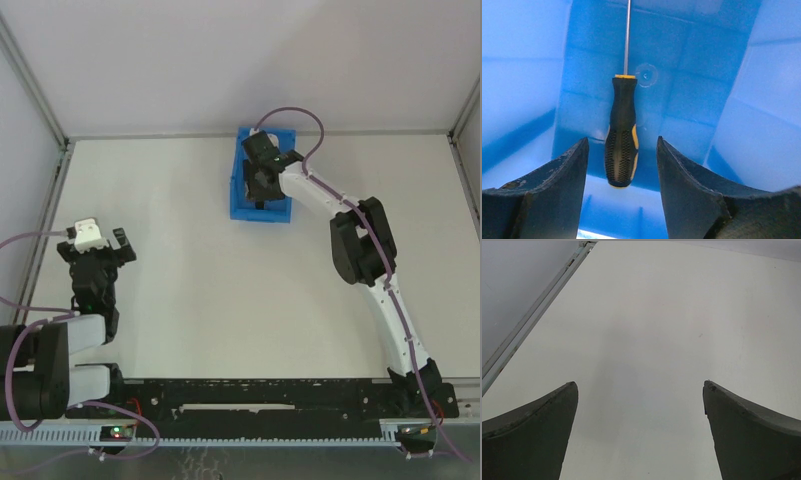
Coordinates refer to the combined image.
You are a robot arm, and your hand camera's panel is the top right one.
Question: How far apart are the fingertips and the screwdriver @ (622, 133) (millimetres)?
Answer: About 10 millimetres from the screwdriver @ (622, 133).

